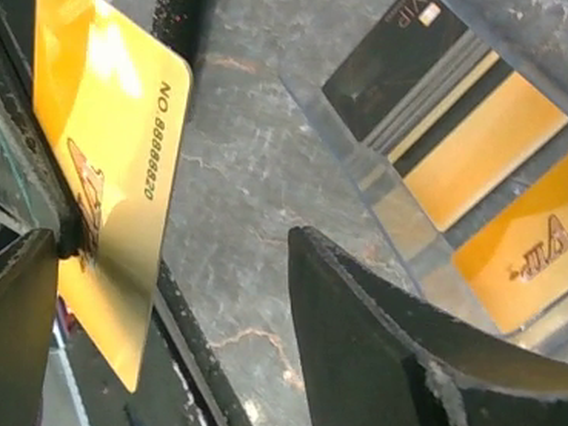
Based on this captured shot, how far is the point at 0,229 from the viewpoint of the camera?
528 mm

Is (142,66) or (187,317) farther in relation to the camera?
(187,317)

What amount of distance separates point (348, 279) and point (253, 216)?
36.7 centimetres

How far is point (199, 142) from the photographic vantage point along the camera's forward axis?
1.773ft

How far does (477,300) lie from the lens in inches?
13.72

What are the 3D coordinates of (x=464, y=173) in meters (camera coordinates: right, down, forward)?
(0.091, -0.022, 0.364)

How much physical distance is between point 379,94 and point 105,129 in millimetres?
272

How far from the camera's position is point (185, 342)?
500 mm

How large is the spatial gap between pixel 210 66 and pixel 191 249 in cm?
15.6

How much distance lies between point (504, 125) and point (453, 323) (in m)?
0.279

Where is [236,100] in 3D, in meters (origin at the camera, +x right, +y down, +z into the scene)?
(-0.038, -0.088, 0.517)

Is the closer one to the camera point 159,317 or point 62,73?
point 62,73

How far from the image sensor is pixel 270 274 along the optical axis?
0.453 metres

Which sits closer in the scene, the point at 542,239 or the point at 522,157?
the point at 542,239

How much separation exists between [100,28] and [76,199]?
4.2cm

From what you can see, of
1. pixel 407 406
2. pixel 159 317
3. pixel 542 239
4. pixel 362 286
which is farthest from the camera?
pixel 159 317

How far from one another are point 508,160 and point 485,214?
0.029m

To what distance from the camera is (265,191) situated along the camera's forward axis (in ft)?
1.552

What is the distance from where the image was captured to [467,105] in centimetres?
37.0

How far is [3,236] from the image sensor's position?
0.530 m

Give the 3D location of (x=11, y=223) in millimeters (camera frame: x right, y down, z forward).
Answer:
(-68, 3, 159)

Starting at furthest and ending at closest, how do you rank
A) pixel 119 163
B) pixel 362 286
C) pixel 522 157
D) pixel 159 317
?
pixel 159 317, pixel 522 157, pixel 119 163, pixel 362 286

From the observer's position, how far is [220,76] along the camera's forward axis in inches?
21.23
